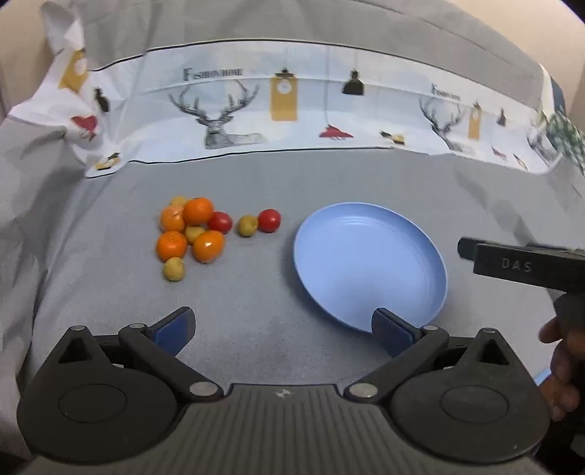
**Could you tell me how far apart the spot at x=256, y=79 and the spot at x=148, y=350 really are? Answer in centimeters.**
58.9 centimeters

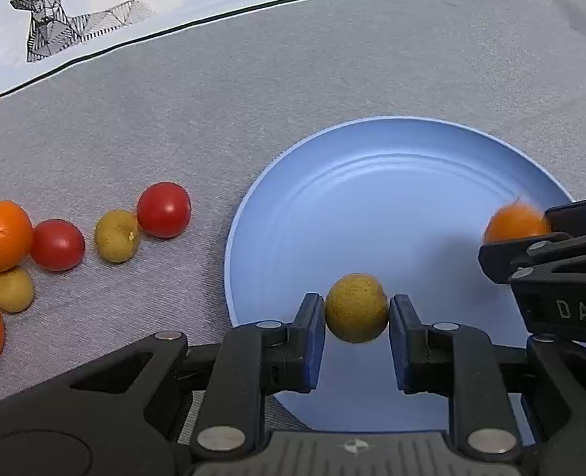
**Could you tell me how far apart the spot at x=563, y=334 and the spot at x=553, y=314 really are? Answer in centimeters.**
0.7 centimeters

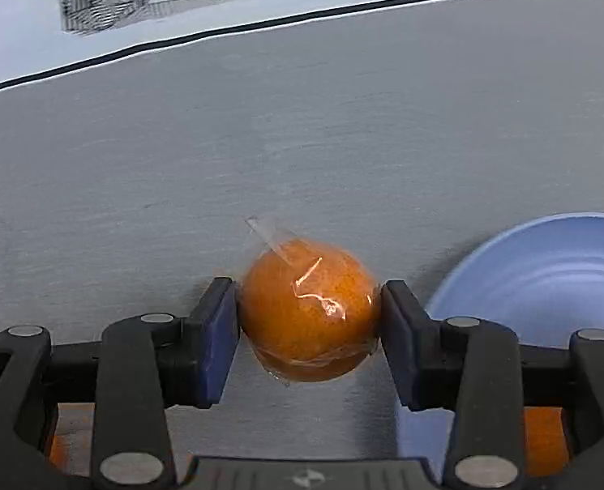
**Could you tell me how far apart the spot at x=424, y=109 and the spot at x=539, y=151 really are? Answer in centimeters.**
7.0 centimeters

